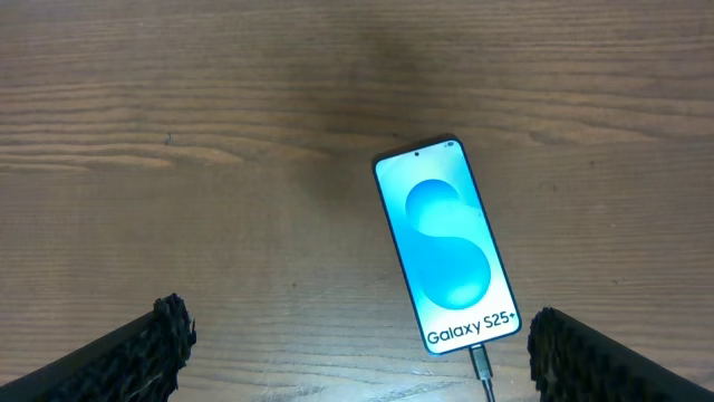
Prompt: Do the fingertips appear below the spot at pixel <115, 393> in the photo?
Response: no

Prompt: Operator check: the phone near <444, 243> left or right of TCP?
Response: right

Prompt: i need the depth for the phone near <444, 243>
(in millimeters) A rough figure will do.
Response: 281

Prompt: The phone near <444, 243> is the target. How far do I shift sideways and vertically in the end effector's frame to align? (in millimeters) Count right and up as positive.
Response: [66, -81]

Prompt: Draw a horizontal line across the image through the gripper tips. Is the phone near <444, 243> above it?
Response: yes

